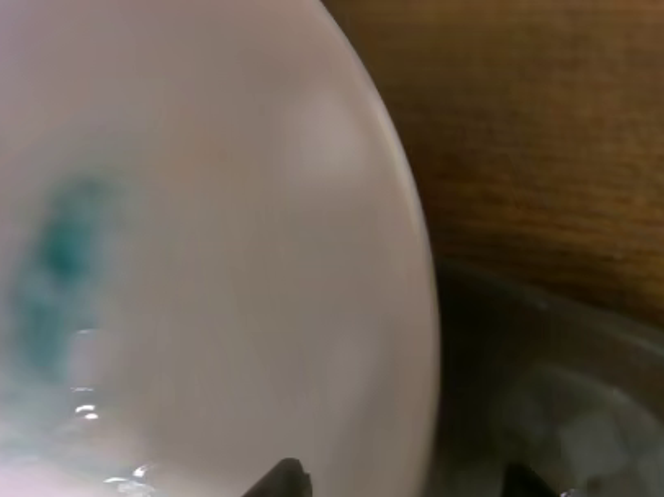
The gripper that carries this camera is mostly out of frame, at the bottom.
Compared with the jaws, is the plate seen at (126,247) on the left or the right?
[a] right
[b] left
b
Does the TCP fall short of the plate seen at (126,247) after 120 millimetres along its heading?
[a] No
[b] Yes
a
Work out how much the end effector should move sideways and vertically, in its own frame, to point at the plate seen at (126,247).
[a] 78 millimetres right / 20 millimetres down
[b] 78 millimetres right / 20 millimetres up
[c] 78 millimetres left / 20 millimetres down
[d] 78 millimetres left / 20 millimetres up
d
